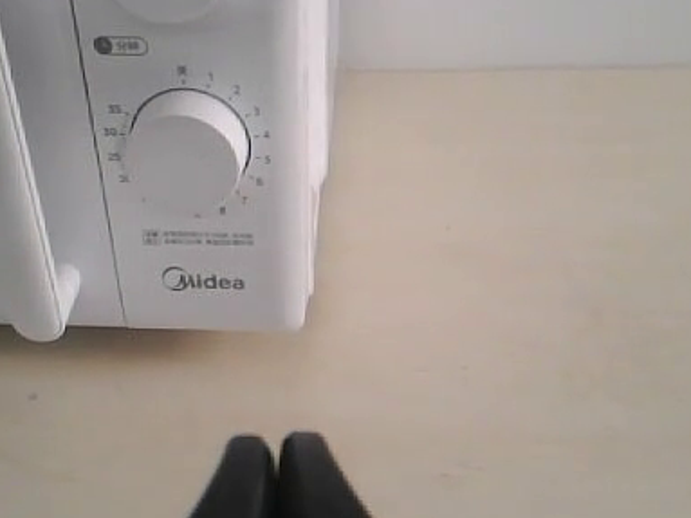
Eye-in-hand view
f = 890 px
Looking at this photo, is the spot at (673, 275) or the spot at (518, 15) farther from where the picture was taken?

The spot at (518, 15), by depth.

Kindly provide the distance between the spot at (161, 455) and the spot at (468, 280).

Just about 0.180 m.

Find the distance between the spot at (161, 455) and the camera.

0.351 m or so.

